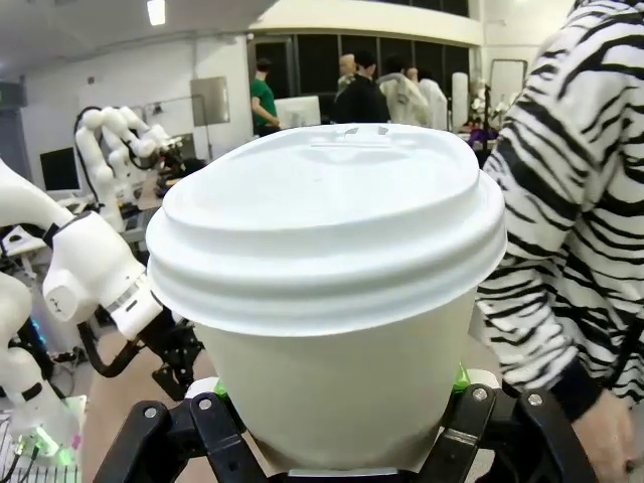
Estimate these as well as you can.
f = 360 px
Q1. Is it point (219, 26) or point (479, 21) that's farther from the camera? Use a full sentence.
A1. Out of point (219, 26) and point (479, 21), the one further from the camera is point (479, 21).

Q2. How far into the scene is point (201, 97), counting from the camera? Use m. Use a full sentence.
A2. The z-distance from the camera to point (201, 97) is 5.72 m.

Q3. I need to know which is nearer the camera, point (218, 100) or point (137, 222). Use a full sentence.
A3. Of point (218, 100) and point (137, 222), the lower depth value goes to point (137, 222).

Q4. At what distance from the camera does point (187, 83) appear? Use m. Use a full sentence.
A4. Seen from the camera, point (187, 83) lies at a depth of 5.55 m.

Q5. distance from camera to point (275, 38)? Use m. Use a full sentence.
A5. The picture puts point (275, 38) at a depth of 5.69 m.

